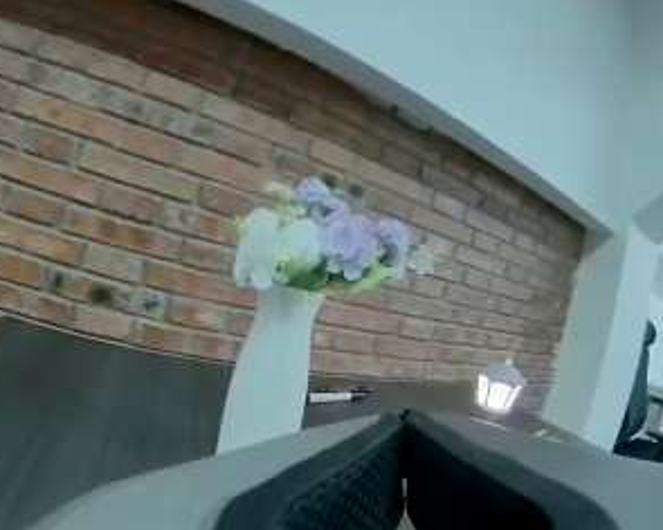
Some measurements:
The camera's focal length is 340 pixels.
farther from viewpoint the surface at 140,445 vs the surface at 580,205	the surface at 580,205
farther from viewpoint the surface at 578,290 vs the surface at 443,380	the surface at 578,290
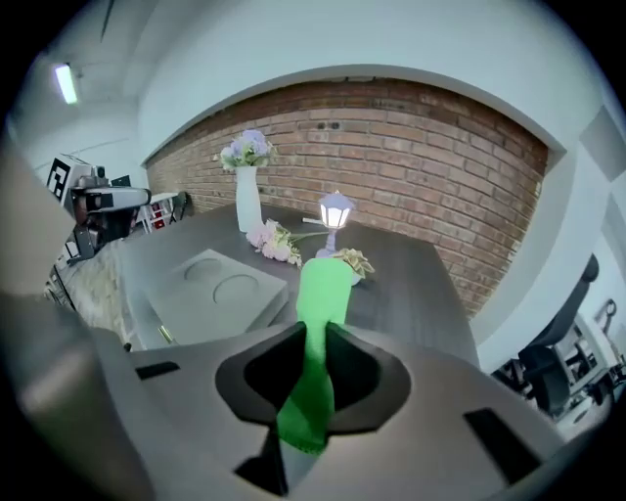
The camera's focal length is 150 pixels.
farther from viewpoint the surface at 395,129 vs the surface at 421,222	the surface at 421,222
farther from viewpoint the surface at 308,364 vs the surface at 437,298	the surface at 437,298
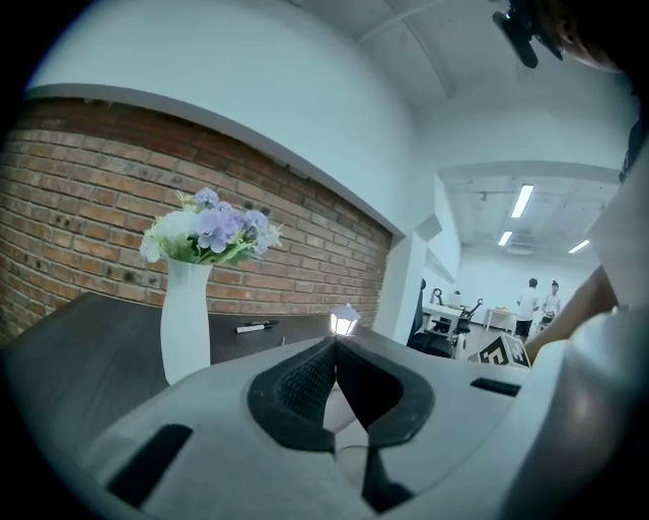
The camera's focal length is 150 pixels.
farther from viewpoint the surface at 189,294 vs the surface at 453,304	the surface at 453,304
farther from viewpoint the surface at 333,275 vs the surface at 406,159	the surface at 406,159
